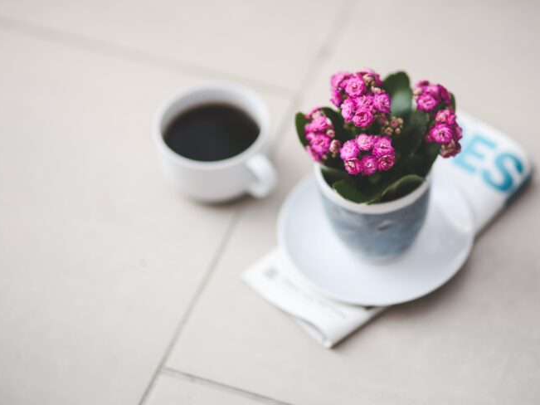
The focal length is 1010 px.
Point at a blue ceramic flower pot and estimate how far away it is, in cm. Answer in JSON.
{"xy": [376, 221], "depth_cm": 72.7}
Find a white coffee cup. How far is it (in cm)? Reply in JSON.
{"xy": [226, 169], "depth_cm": 79.9}
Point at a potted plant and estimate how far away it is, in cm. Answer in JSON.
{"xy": [378, 156], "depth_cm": 67.5}
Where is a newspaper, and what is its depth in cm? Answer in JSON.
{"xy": [474, 180], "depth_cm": 82.9}
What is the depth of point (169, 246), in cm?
82.0
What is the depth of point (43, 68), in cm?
94.4
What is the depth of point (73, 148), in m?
0.885
